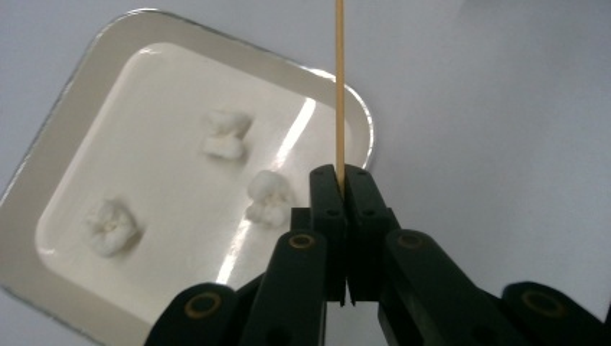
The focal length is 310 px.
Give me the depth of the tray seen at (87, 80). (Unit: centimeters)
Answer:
Approximately 15.8 cm
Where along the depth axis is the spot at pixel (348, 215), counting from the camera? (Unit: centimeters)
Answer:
Approximately 8.6 cm
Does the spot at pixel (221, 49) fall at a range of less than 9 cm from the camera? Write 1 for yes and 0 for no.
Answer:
0
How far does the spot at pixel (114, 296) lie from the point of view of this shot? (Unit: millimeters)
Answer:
Approximately 153 mm
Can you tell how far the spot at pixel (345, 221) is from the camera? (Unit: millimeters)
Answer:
Approximately 77 mm
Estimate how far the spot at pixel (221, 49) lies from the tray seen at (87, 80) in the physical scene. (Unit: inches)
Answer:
Approximately 2.7 in
